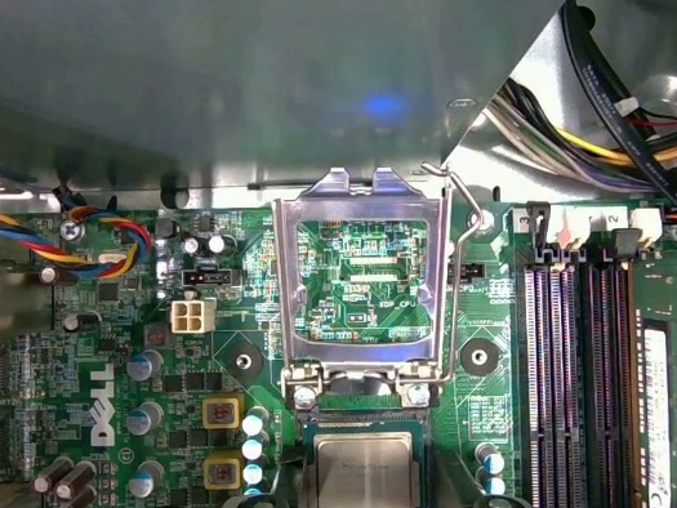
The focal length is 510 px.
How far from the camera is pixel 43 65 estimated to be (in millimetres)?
78

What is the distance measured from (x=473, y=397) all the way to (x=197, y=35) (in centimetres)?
13.4

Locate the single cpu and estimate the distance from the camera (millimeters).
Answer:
(364, 485), 153 millimeters

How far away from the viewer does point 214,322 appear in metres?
0.16

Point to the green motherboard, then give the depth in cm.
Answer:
[99, 337], 16.5 cm

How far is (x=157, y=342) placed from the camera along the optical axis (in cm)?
16.2

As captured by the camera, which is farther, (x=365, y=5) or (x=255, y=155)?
(x=255, y=155)

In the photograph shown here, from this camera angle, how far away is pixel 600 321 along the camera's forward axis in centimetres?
15.6

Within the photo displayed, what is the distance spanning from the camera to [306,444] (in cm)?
15.5

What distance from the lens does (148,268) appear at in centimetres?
16.6

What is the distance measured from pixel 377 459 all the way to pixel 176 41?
128 mm

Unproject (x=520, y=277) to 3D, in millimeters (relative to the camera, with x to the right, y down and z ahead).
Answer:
(58, 8, 162)

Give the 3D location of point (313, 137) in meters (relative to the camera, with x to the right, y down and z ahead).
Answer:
(-0.006, -0.027, 0.120)

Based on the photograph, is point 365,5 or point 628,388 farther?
point 628,388

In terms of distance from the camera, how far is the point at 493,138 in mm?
173

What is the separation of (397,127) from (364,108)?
0.01 m

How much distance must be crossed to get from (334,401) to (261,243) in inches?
2.21

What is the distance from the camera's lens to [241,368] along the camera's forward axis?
6.42 inches

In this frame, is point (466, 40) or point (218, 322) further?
point (218, 322)
